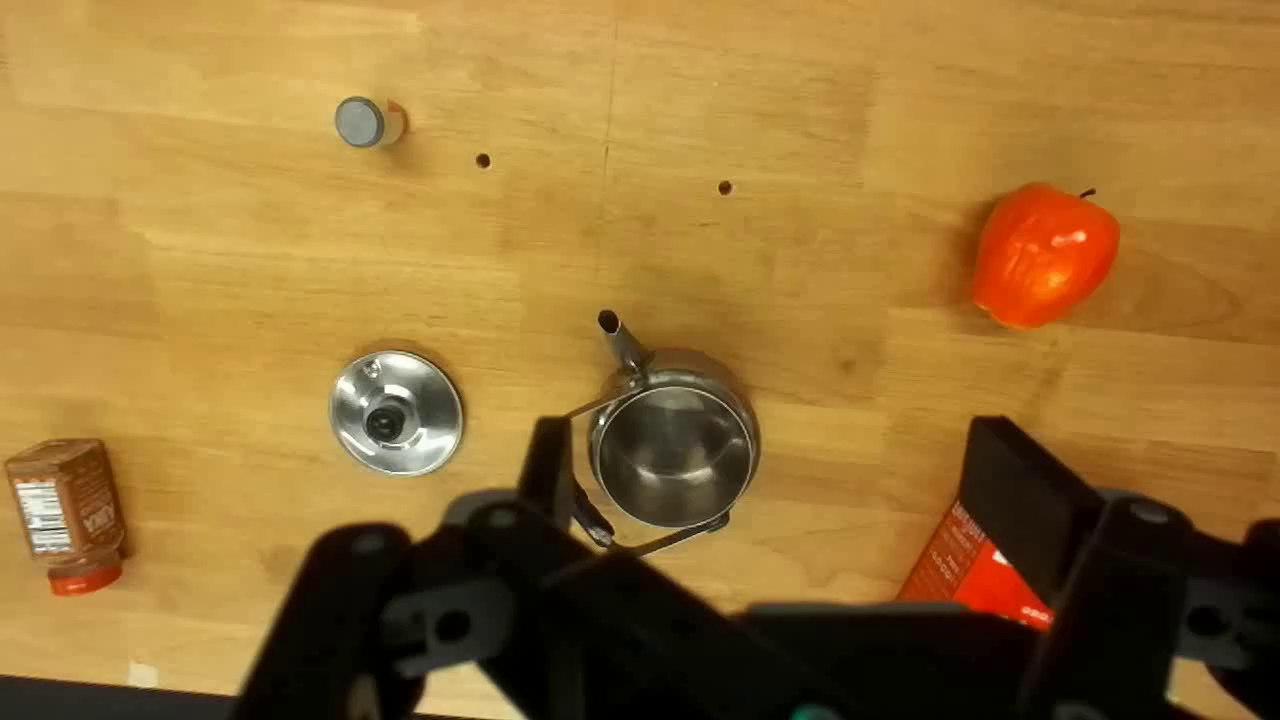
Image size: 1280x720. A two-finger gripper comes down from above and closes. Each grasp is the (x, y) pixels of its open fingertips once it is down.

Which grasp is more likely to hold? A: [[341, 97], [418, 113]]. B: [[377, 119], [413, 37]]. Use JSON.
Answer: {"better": "A", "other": "finger_hits_object"}

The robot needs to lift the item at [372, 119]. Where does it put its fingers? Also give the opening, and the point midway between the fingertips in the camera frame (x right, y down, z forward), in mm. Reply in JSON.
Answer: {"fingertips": [[377, 82], [379, 164]], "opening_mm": 48, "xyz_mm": [-162, -147, 450]}

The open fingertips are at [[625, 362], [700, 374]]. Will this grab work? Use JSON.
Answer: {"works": false, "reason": "too_narrow"}

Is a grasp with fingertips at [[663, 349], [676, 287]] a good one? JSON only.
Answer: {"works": false, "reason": "misses"}

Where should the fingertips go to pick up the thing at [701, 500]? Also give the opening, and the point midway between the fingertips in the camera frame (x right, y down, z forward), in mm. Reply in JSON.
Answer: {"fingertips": [[658, 400], [667, 340]], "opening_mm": 41, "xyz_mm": [13, 4, 474]}

